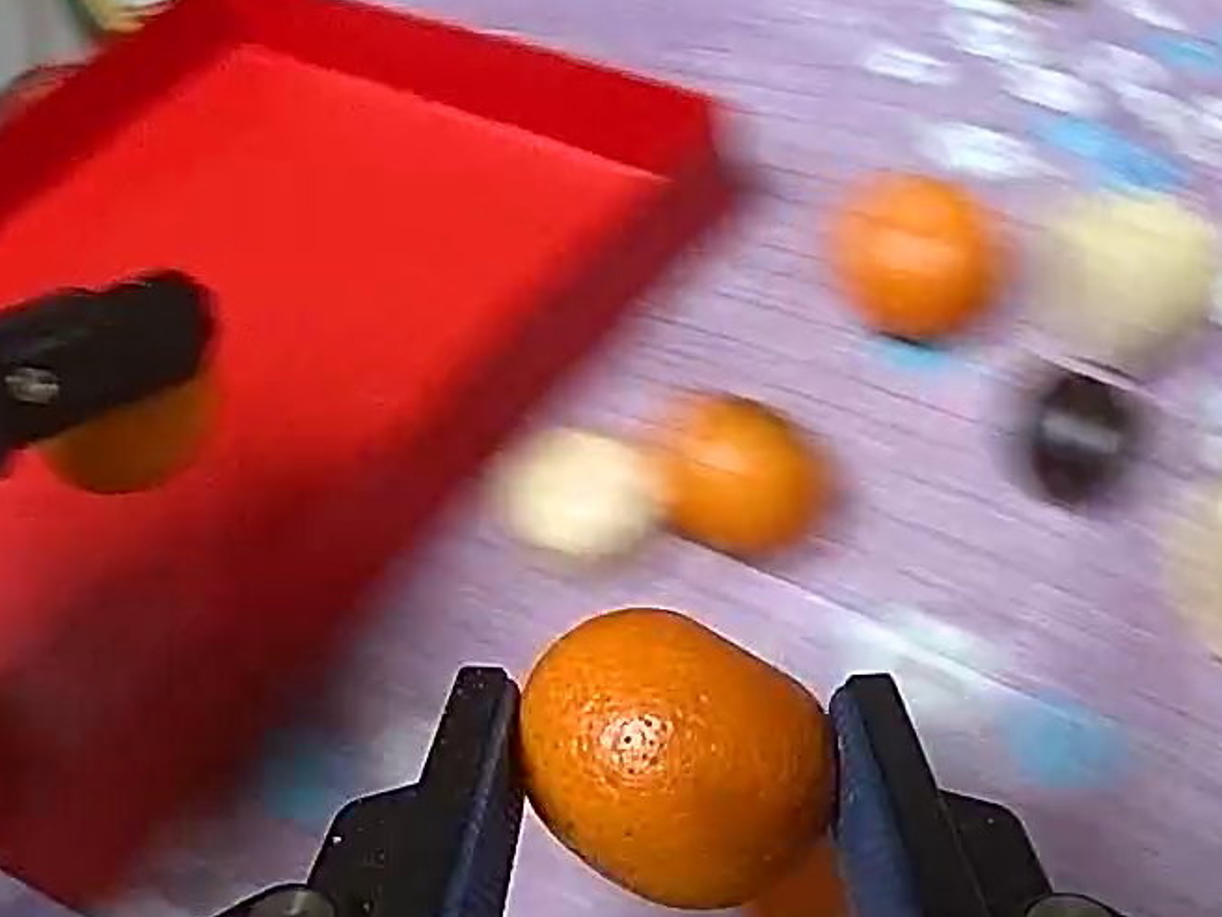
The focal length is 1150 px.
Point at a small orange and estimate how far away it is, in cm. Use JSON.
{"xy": [738, 468], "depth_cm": 20.8}
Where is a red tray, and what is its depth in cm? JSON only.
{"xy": [418, 217], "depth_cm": 31.5}
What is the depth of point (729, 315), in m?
0.273
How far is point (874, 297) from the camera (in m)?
0.247
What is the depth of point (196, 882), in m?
0.196
